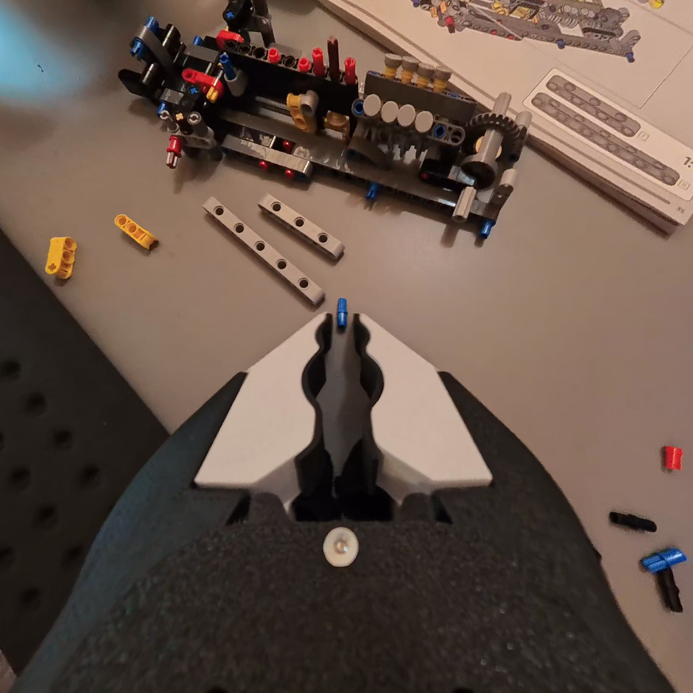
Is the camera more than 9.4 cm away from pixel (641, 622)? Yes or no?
Yes
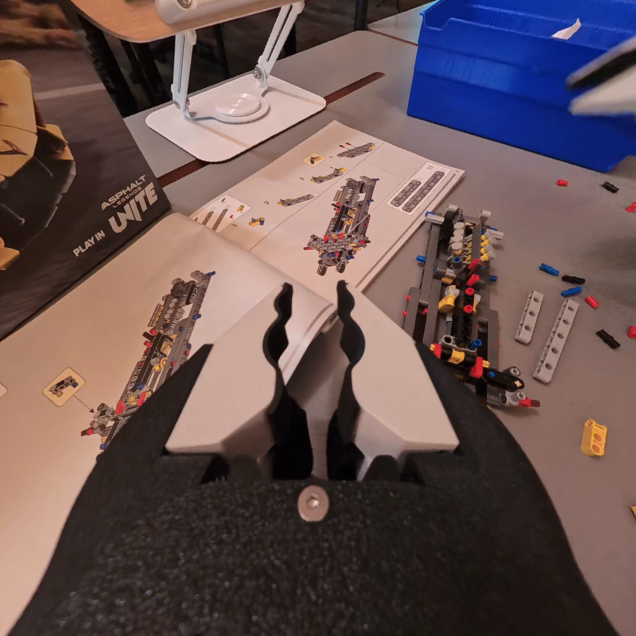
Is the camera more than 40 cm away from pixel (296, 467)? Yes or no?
No
